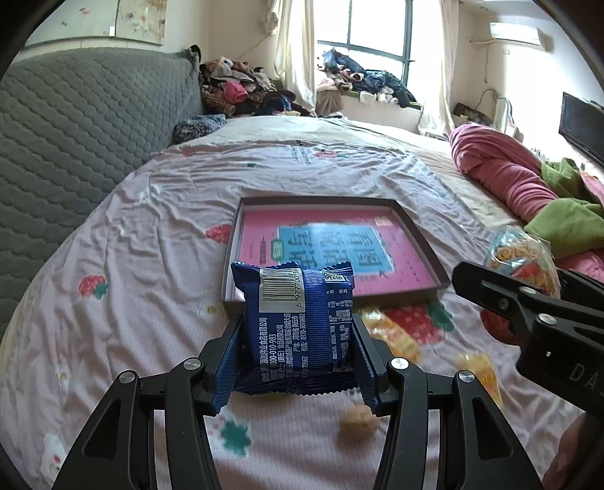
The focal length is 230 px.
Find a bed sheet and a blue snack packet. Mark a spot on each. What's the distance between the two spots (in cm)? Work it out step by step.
Bed sheet: at (128, 293), depth ≈ 26.4 cm
Blue snack packet: at (298, 312), depth ≈ 10.7 cm
Offset across the image ≈ 24.1 cm
Depth offset = 26.4 − 10.7 = 15.7 cm
Straight-line distance = √(offset across the image² + depth offset²) = √(24.1² + 15.7²) = 28.8 cm
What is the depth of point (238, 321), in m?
0.107
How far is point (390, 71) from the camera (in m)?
2.313
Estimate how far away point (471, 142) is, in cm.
63.5
